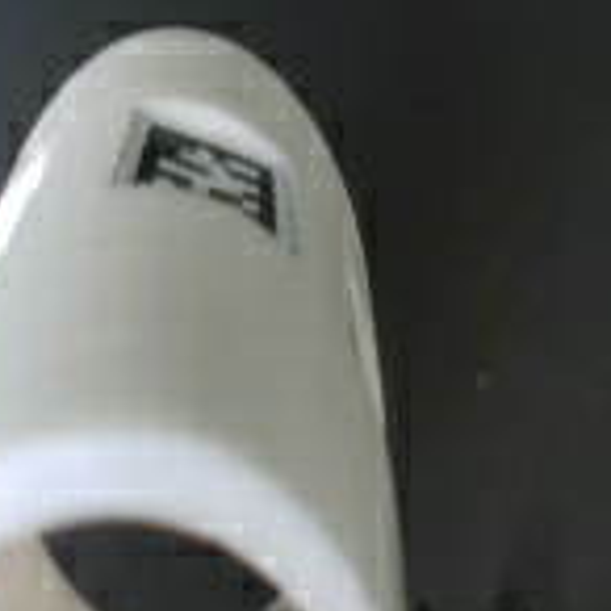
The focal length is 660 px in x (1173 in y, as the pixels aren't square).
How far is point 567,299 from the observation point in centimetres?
29.2

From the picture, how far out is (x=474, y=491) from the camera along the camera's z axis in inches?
11.43

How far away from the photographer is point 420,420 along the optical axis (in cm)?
28.6

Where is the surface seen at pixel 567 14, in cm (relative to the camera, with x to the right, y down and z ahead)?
(11.6, -7.3, 28.8)

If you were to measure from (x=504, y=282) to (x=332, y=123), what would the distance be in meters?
0.086

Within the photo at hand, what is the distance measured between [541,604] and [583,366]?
0.064m

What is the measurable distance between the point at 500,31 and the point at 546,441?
0.105 m

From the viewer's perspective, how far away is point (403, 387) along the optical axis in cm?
28.5

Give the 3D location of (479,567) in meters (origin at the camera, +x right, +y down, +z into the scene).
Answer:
(0.078, 0.066, 0.292)

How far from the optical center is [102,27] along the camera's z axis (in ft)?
0.869

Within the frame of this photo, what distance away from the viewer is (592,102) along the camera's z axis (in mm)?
291

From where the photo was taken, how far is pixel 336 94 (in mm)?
277

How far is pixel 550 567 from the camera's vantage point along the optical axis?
0.296 metres

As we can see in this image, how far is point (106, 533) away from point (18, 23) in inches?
4.58

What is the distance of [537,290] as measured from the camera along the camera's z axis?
291 mm

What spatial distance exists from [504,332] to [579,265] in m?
0.039

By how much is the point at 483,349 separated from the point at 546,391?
0.106ft

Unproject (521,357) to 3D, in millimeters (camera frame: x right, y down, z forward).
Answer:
(97, 13, 291)
